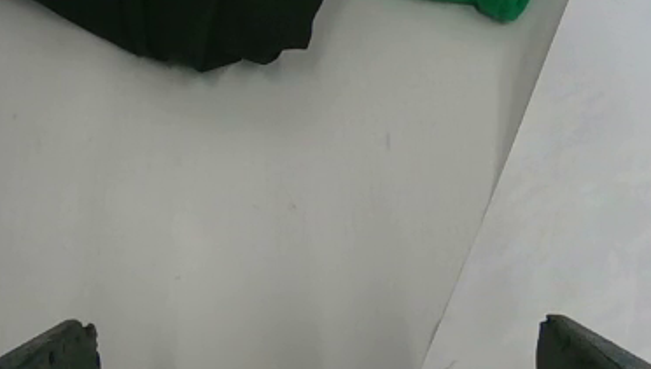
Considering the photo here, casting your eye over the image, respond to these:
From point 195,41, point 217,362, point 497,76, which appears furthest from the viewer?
point 497,76

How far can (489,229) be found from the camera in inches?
8.66

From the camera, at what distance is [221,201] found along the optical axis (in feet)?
0.73

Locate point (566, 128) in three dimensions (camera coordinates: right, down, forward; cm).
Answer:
(7.5, -1.7, 23.7)

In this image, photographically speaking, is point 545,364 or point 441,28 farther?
point 441,28

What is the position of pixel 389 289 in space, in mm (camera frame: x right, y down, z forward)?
(18, 29, 209)

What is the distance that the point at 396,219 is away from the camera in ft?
0.72

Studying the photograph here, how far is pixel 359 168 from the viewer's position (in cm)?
22.9

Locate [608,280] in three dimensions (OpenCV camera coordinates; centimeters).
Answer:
(8.0, 2.7, 21.2)

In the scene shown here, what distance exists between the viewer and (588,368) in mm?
117

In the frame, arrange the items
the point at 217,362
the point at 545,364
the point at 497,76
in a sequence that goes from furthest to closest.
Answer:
the point at 497,76
the point at 217,362
the point at 545,364

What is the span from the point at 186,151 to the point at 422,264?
7.9 cm

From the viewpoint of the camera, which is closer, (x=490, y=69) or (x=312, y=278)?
(x=312, y=278)

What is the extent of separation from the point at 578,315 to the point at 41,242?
0.15m

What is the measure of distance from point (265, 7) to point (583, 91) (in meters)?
0.10

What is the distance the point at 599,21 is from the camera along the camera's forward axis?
25.9 centimetres

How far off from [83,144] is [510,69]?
0.453 feet

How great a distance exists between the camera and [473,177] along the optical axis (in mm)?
229

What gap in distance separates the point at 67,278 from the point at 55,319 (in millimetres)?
12

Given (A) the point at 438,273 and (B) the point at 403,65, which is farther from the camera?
(B) the point at 403,65

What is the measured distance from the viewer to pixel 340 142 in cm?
23.4

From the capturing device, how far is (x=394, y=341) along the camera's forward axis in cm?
20.1

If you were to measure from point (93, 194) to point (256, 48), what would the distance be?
0.07 meters
